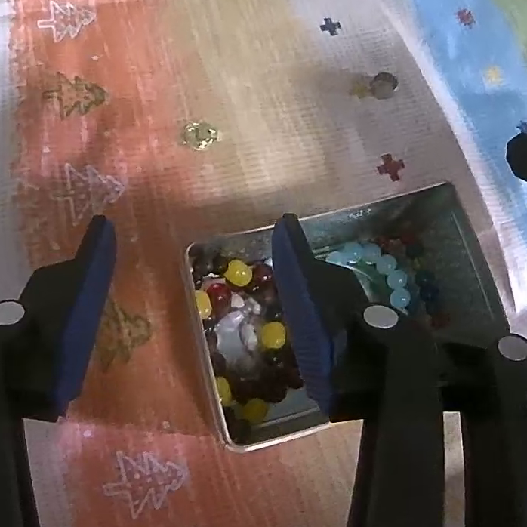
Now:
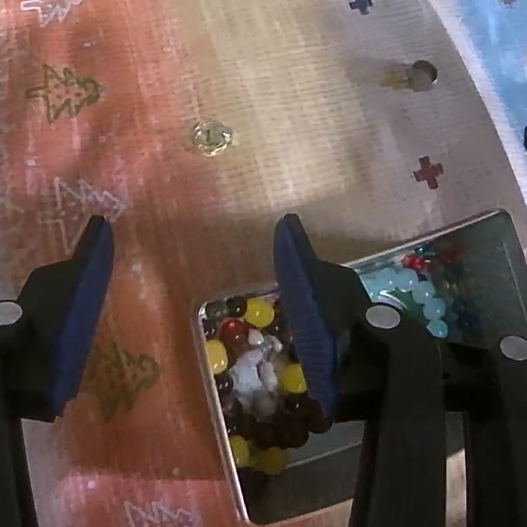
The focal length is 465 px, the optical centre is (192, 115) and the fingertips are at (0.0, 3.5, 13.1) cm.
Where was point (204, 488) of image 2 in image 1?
[191, 443]
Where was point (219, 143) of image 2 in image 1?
[206, 139]
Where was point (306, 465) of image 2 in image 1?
[287, 422]
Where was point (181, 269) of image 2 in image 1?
[172, 242]
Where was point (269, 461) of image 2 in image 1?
[251, 411]
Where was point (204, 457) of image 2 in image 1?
[192, 413]
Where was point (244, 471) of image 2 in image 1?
[228, 412]
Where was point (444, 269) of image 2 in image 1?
[406, 246]
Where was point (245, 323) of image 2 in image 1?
[227, 284]
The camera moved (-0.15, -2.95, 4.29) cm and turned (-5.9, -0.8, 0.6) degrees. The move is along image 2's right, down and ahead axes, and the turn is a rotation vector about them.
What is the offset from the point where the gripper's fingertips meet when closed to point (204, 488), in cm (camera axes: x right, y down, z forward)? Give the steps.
Match in image 1: (191, 443)
Lens distortion: too large to triangulate
Depth by eye ~ 16.3 cm
Right of the camera ~ 0.5 cm
Down from the camera ~ 17.2 cm
From the fingertips = (right, down, depth) - fingertips = (0.5, 17.2, 16.3) - (0.0, 3.5, 13.1) = (0.5, 13.7, 3.2) cm
Between the fingers? no
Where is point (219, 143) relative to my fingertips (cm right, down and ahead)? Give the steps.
Match in image 1: (206, 139)
Lens distortion: small
Without the rotation = (206, 139) rotated by (5.9, 0.8, -0.6) degrees = (213, 91)
Disparity in y = 91 - 143 = -52 px
Pixels from centre = 91 - 115 = -24 px
Depth = (focal length * move down - pixels from centre * move ahead) / disparity = (465 * (-2.95) - (-24) * 4.29) / (-52) = (-1371.75 - (-102.96)) / (-52) = -1268.79 / (-52) = 24.4 cm
Right of the camera = (x - centre x) * depth / focal length = (219 - 192) * 24.4 / 465 = 1.4 cm
Down from the camera = (y - centre y) * depth / focal length = (143 - 115) * 24.4 / 465 = 1.5 cm
From the fingertips = (right, down, depth) - fingertips = (1.4, 1.5, 24.4) - (0.0, 3.5, 13.1) = (1.4, -2.0, 11.3) cm
Between the fingers? no
